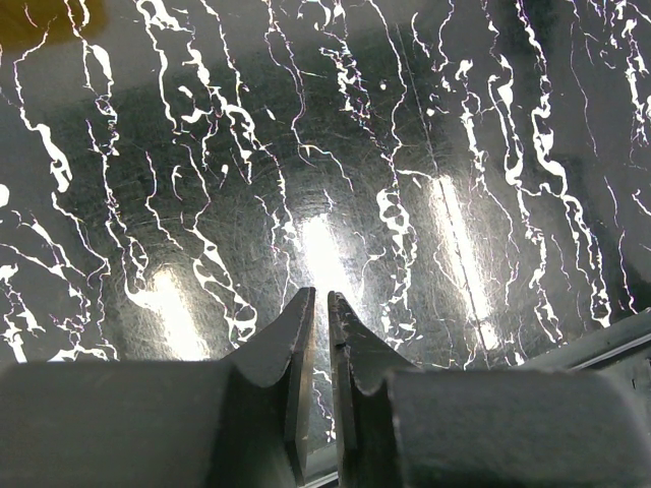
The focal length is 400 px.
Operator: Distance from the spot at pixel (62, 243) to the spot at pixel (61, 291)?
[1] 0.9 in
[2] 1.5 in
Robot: [2]
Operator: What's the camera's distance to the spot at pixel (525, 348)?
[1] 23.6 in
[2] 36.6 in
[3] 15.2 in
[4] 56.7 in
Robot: [3]
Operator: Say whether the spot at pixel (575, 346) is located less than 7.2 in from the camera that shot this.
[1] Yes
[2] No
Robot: [2]
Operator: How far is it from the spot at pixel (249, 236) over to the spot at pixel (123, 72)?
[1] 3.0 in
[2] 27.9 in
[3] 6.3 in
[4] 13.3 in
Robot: [3]
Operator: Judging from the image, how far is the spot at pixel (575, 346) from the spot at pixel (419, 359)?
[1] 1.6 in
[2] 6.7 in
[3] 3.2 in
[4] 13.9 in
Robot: [2]
